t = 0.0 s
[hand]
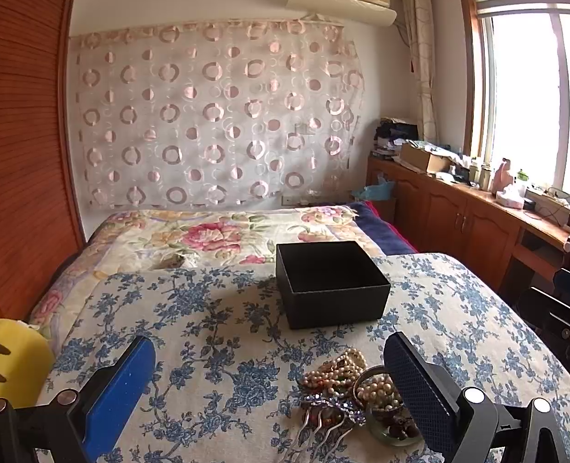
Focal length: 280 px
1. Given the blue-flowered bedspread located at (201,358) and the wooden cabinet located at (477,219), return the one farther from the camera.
the wooden cabinet
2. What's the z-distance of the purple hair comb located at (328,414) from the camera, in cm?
22.0cm
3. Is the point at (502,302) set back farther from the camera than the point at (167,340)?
yes
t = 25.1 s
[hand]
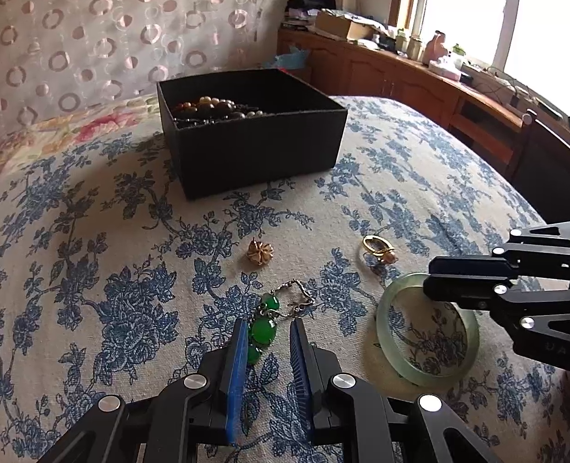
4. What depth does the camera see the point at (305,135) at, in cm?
19.9cm
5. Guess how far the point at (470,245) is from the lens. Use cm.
19.7cm
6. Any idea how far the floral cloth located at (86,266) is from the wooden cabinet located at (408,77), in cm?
151.8cm
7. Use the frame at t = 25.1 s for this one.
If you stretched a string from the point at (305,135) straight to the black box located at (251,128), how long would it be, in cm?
4.4cm
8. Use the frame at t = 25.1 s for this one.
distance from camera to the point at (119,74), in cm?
146.3cm
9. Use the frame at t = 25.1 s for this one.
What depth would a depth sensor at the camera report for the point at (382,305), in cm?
14.8cm
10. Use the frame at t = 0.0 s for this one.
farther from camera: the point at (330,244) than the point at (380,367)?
yes
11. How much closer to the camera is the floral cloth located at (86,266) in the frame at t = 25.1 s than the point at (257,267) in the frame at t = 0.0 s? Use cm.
32.3cm
